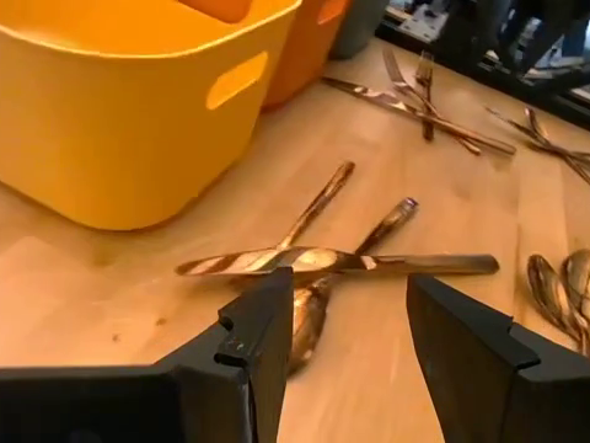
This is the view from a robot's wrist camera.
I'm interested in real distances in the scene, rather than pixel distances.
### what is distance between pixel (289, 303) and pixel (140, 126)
12.0 centimeters.

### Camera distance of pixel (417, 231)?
30.0 centimeters.

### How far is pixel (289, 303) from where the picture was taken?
9.9 centimeters.

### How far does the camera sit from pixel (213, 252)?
24.5 centimeters.

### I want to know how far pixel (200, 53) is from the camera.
16.8 centimeters.

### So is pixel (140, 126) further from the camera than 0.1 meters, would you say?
Yes.

